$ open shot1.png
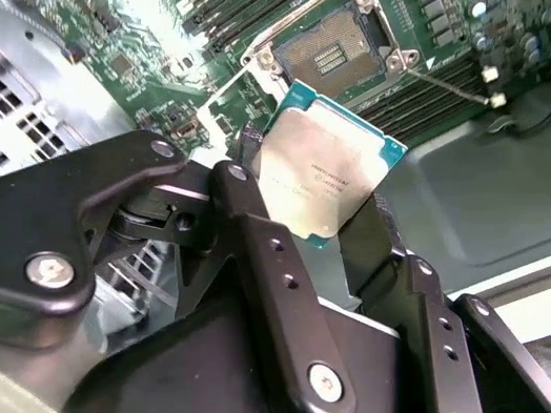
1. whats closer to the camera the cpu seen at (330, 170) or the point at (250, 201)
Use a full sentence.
Of the point at (250, 201) and the cpu seen at (330, 170), the one nearer the lens is the point at (250, 201).
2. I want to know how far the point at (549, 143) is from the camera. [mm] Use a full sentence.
Looking through the camera, the point at (549, 143) is about 246 millimetres away.
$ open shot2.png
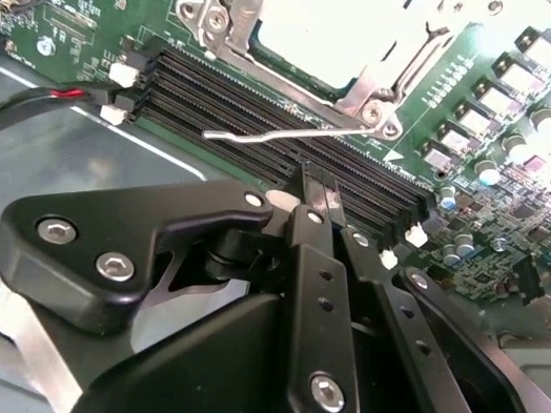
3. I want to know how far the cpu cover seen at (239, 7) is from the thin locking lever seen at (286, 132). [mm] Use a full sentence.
The thin locking lever seen at (286, 132) lies at a distance from the cpu cover seen at (239, 7) of about 55 millimetres.
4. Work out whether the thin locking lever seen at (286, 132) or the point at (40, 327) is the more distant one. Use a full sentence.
As for the thin locking lever seen at (286, 132) and the point at (40, 327), the farther away is the thin locking lever seen at (286, 132).
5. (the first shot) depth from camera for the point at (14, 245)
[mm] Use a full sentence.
The camera sees the point at (14, 245) at a depth of 62 millimetres.
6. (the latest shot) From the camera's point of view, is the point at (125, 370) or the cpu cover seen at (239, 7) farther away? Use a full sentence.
Between the point at (125, 370) and the cpu cover seen at (239, 7), the one that lies farther from the camera is the cpu cover seen at (239, 7).
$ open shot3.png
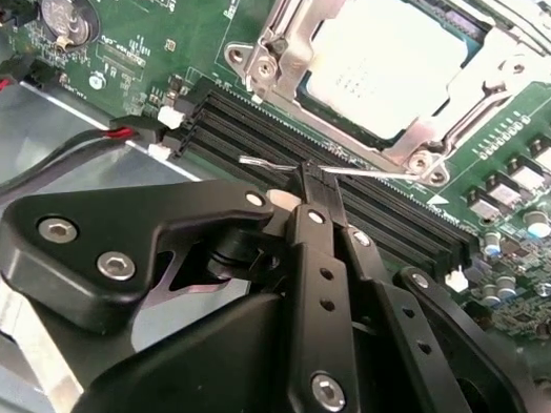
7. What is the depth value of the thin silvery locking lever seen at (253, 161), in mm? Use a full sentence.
The z-distance from the camera to the thin silvery locking lever seen at (253, 161) is 187 millimetres.
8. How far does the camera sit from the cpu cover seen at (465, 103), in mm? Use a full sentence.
The depth at the cpu cover seen at (465, 103) is 141 millimetres.
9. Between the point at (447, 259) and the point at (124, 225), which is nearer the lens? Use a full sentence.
Of the point at (447, 259) and the point at (124, 225), the one nearer the lens is the point at (124, 225).
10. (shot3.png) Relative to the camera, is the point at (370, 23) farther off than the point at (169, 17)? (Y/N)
N.
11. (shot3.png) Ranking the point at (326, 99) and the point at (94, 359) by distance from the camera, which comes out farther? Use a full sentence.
Between the point at (326, 99) and the point at (94, 359), the more distant from the lens is the point at (326, 99).
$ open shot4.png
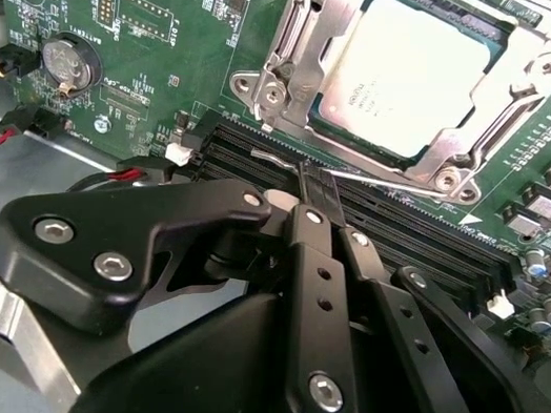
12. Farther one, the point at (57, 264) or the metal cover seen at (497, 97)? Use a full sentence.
For the point at (57, 264) versus the metal cover seen at (497, 97), the deeper object is the metal cover seen at (497, 97).
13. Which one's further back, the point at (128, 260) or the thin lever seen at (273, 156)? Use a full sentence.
When the point at (128, 260) and the thin lever seen at (273, 156) are compared by camera distance, the farther is the thin lever seen at (273, 156).
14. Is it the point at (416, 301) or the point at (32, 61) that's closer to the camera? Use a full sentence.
Between the point at (416, 301) and the point at (32, 61), the one that comes first in depth is the point at (416, 301).
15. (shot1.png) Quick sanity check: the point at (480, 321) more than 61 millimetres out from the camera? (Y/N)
Y.
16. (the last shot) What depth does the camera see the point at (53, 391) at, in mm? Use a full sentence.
The point at (53, 391) lies at roughly 64 millimetres from the camera.
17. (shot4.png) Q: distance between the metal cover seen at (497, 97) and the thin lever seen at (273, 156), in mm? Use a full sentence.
Measured in 3D, the distance from the metal cover seen at (497, 97) to the thin lever seen at (273, 156) is 79 millimetres.
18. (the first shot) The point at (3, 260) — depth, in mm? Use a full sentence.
The point at (3, 260) sits 59 millimetres from the camera.
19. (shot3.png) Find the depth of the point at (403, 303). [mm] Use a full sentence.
The distance from the camera to the point at (403, 303) is 97 millimetres.
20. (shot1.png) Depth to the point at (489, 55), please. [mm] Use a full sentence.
Measured from the camera, the point at (489, 55) is 261 millimetres away.
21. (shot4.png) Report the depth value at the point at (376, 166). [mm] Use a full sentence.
As far as I can tell, the point at (376, 166) is 159 millimetres from the camera.
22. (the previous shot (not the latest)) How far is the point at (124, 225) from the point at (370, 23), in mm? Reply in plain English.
Straight-line distance, the point at (124, 225) to the point at (370, 23): 97 millimetres.
